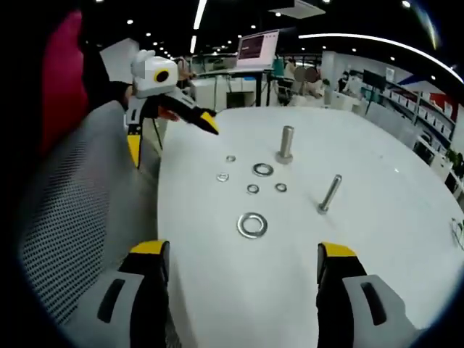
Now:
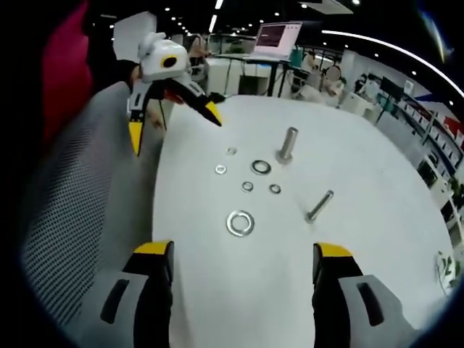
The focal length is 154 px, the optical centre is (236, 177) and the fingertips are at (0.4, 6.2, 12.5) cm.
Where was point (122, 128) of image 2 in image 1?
[119, 145]
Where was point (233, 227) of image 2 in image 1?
[245, 229]
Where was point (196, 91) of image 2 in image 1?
[190, 104]
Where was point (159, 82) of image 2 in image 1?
[153, 98]
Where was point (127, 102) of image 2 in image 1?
[124, 118]
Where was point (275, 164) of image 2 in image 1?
[276, 165]
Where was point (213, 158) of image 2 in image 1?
[213, 167]
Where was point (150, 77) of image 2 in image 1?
[144, 93]
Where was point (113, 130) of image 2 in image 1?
[110, 147]
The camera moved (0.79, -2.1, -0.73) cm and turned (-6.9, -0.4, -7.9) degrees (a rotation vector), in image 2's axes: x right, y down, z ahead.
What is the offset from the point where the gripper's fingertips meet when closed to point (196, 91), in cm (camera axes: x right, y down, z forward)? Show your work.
Same point in image 1: (190, 104)
Lens distortion: significant, but it mostly cancels in the depth
Corrected for the turn = (190, 104) rotated by (6.9, 0.4, 7.9) degrees = (200, 74)
Parallax in y = 74 - 91 = -17 px
Pixels from centre = 74 - 177 = -103 px
Depth = (focal length * move down - pixels from centre * move ahead) / parallax = (154 * (-2.1) - (-103) * (-0.73)) / (-17) = (-323.4 - 75.19) / (-17) = -398.59 / (-17) = 23.4 cm
Right of the camera ≈ -7.0 cm
Down from the camera ≈ -15.1 cm
Offset = (right, down, depth) - fingertips = (-7.0, -15.1, 23.4) - (0.4, 6.2, 12.5) = (-7.4, -21.3, 10.9) cm
Between the fingers? no
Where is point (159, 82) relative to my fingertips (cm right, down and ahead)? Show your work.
Same point in image 1: (153, 98)
Lens distortion: too large to triangulate
Depth by eye ≈ 19.4 cm
Right of the camera ≈ -12.7 cm
Down from the camera ≈ -15.7 cm
Offset = (right, down, depth) - fingertips = (-12.7, -15.7, 19.4) - (0.4, 6.2, 12.5) = (-13.1, -21.9, 6.9) cm
Between the fingers? no
